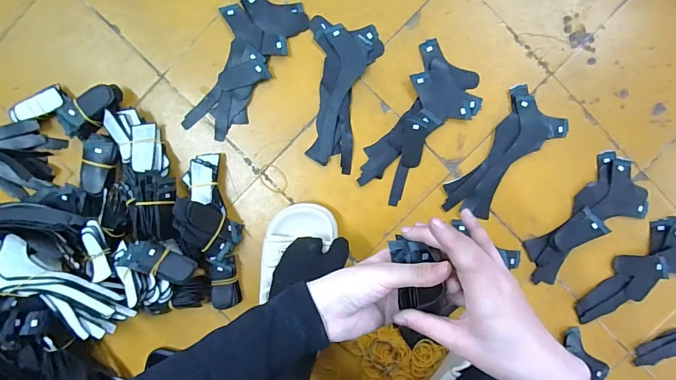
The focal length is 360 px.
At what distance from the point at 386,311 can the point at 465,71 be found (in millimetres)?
362

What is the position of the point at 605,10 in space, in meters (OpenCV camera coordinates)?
(0.380, -0.254, 0.493)

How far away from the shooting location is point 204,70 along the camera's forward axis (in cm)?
53.6

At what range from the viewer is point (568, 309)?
1.727ft

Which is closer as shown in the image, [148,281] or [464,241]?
[464,241]

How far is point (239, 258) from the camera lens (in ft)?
1.83

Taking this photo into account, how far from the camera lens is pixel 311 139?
0.54 meters

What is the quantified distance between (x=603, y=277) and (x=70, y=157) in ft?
2.67

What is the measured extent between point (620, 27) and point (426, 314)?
1.661ft

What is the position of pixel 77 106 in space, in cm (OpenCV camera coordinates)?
(-35.3, -11.4, 52.0)

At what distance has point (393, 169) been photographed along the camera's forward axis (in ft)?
1.74

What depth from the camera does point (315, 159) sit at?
1.769ft

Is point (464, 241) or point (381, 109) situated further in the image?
point (381, 109)

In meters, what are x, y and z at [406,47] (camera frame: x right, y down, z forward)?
(0.098, -0.203, 0.515)

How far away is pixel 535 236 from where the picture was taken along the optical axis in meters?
0.52

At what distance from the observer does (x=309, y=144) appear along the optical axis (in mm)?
538

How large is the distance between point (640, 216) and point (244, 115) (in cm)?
60.1

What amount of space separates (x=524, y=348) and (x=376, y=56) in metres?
0.41

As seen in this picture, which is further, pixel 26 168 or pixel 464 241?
pixel 26 168

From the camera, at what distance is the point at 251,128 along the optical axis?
0.55 meters

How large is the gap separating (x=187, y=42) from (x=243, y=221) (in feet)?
0.89
